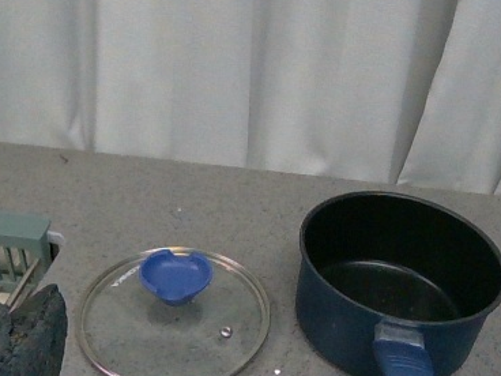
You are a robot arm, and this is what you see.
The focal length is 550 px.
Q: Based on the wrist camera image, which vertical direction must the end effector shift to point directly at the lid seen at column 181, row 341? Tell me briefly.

Looks like down.

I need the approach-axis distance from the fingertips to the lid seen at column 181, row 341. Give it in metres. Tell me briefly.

0.267 metres from the fingertips.

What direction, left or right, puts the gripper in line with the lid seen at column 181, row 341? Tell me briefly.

The lid seen at column 181, row 341? left.

